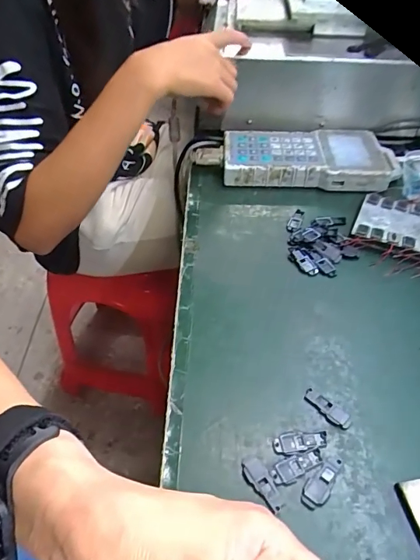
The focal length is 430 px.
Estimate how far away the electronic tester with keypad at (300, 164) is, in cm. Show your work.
Edges: (223, 160), (398, 161)
True size ≈ 22.8 cm
Apparent size = sqrt((398 - 223)^2 + (161 - 160)^2) = 175 px
Depth = focal length * true size / apparent size = 430 * 22.8 / 175 = 56.0 cm
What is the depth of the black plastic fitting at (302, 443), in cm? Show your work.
Edges: (272, 447), (326, 435)
True size ≈ 4.1 cm
Apparent size = sqrt((326 - 272)^2 + (447 - 435)^2) = 55 px
Depth = focal length * true size / apparent size = 430 * 4.1 / 55 = 32.1 cm
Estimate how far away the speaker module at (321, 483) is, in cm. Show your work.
Edges: (329, 458), (309, 509)
True size ≈ 3.8 cm
Apparent size = sqrt((329 - 309)^2 + (509 - 458)^2) = 55 px
Depth = focal length * true size / apparent size = 430 * 3.8 / 55 = 29.7 cm
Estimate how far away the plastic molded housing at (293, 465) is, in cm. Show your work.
Edges: (273, 478), (320, 454)
True size ≈ 3.8 cm
Apparent size = sqrt((320 - 273)^2 + (478 - 454)^2) = 53 px
Depth = focal length * true size / apparent size = 430 * 3.8 / 53 = 30.8 cm
